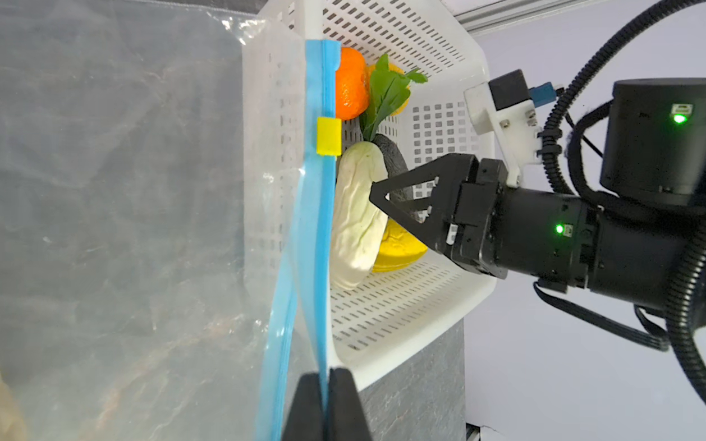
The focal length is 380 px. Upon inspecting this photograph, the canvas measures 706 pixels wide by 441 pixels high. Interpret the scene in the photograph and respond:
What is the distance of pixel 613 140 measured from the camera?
0.226 m

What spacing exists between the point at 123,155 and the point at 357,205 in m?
0.189

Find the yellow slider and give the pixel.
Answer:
(329,136)

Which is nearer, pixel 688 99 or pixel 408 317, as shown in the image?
pixel 688 99

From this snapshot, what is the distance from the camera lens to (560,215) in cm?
25.6

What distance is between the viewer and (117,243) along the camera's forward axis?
20.7 cm

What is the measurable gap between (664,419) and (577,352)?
0.127 meters

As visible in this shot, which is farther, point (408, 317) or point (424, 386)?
point (424, 386)

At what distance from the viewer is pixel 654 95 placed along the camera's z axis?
0.671 ft

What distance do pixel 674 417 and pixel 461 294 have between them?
481mm

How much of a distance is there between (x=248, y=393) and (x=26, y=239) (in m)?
0.183

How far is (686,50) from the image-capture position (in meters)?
0.596

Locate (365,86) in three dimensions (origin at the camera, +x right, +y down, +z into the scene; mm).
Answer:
(10, -116, 342)

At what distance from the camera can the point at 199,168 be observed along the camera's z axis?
0.821 feet

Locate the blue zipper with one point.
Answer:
(319, 208)

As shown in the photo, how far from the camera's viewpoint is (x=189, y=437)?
252 mm

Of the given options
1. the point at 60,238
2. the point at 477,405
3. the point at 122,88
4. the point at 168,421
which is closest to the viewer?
the point at 60,238

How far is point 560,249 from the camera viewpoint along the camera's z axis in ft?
0.833

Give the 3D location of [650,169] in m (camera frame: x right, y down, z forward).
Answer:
(0.154, -0.026, 0.212)
